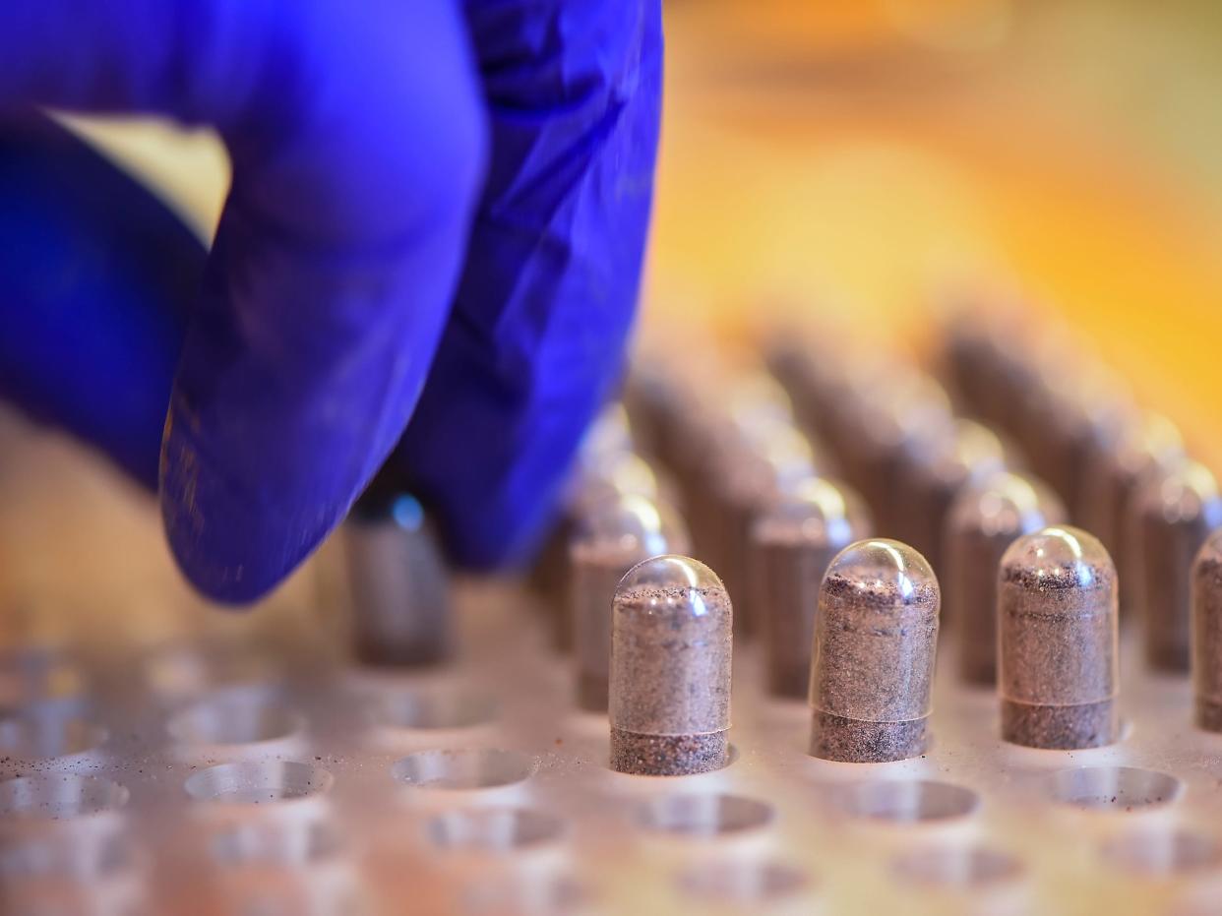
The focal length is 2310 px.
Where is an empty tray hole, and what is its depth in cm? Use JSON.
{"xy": [258, 782], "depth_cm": 15.3}
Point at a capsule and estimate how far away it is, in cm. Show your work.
Position in the image: (604, 573)
Edge pixels: (577, 702), (638, 497)
Size in the image = sqrt((638 - 577)**2 + (702 - 497)**2) = 214 px
Actual size ~ 1.5 cm
Distance = focal length * actual size / size in the image = 2310 * 1.5 / 214 = 16.2 cm
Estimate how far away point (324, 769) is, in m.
0.15
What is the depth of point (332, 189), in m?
0.13
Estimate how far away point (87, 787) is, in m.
0.15
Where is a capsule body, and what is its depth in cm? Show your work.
Position in the image: (798, 573)
Edge pixels: (771, 693), (821, 477)
Size in the image = sqrt((821 - 771)**2 + (693 - 477)**2) = 222 px
Actual size ~ 1.6 cm
Distance = focal length * actual size / size in the image = 2310 * 1.6 / 222 = 16.6 cm
